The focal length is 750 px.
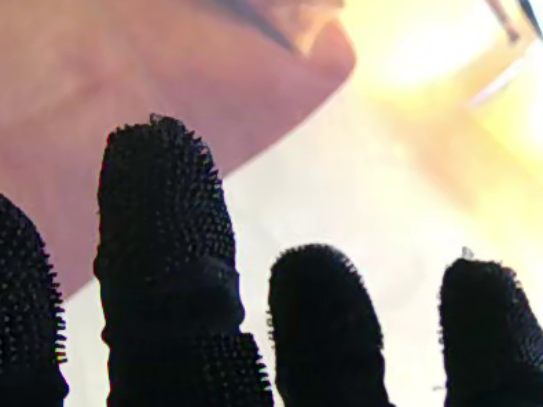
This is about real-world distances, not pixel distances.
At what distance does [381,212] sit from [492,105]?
30.5 cm

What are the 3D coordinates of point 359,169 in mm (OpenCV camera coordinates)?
(118, -44, 996)

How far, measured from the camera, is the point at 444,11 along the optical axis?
3.752ft

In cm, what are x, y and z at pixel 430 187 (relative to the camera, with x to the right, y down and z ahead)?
(22.7, -2.3, 105.2)

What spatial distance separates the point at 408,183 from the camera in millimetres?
1033

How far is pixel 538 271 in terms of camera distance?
112.3 cm

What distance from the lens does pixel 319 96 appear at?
0.986 meters

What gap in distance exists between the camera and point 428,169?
1057 mm

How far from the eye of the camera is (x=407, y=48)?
108.7cm

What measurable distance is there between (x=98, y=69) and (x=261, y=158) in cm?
20.0

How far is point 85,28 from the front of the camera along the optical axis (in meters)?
0.849

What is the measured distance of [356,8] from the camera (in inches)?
41.35

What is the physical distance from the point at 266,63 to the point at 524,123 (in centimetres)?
47.6

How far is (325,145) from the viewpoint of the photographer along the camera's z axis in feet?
3.201

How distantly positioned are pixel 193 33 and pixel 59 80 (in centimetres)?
16.4

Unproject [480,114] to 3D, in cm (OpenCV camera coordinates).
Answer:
(32.2, -13.8, 113.6)
